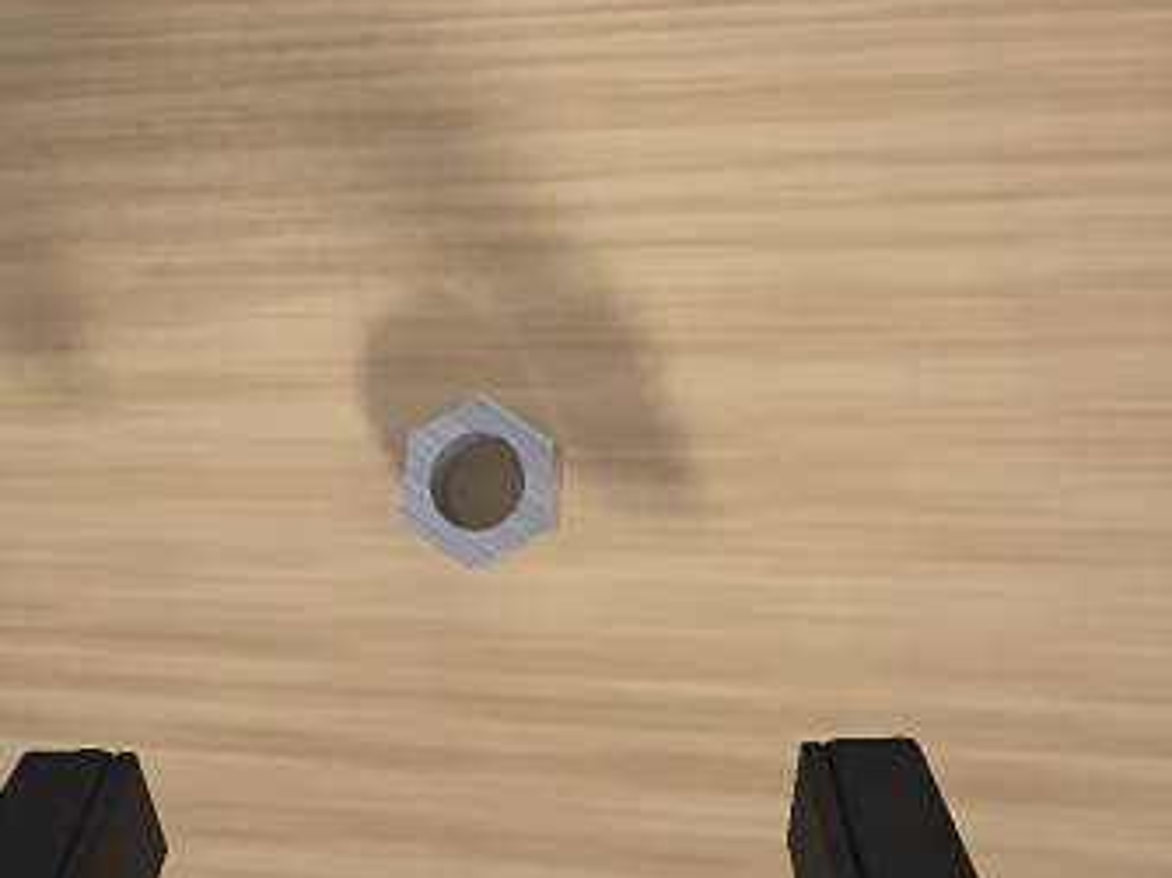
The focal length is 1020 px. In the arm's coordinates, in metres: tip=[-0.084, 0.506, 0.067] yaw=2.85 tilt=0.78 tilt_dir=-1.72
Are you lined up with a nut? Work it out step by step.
Nut: pixel (439, 466)
Where the gripper would land, going straight down: (530, 741)
Gap right in the picture ≈ -0.010 m
Gap up in the picture ≈ 0.034 m
Picture right, in the arm's axes = (cos(yaw), sin(yaw)) = (cos(2.85), sin(2.85)) = (-0.958, 0.287)
Picture up, in the arm's axes = (-sin(yaw), cos(yaw)) = (-0.287, -0.958)
Move = gap right * picture right + gap up * picture up = -0.010 * (-0.958, 0.287) + 0.034 * (-0.287, -0.958) = (0.000, -0.035) m
Goal = tip + move = (-0.084, 0.506) + (0.000, -0.035) = (-0.084, 0.471) m
Distance to move = sqrt(0.000^2 + (-0.035)^2) = 0.035 m
Lined up (within 0.02 m)? 0.035 >= 0.02, so no
